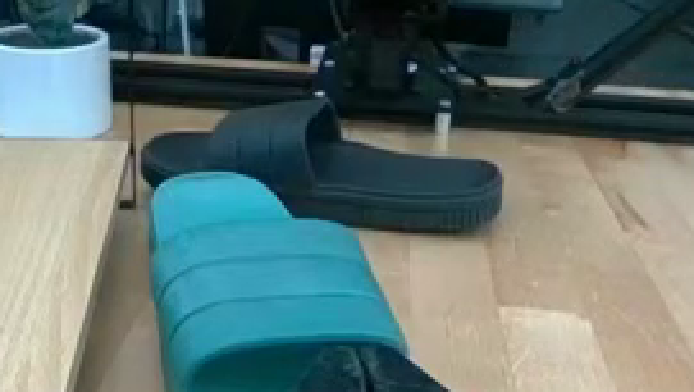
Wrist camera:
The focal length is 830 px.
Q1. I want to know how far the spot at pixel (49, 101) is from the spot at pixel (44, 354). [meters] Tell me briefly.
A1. Roughly 0.363 m.

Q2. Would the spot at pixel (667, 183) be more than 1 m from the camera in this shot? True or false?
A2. False.

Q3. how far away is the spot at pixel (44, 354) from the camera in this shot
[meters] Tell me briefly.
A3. Roughly 0.313 m from the viewpoint.

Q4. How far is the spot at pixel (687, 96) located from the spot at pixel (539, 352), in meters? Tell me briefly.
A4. Best guess: 0.474 m.

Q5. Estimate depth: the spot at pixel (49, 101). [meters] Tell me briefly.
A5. 0.630 m from the camera.

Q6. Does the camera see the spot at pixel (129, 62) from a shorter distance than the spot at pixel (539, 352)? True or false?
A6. False.

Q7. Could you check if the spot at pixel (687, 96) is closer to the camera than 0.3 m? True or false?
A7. False.

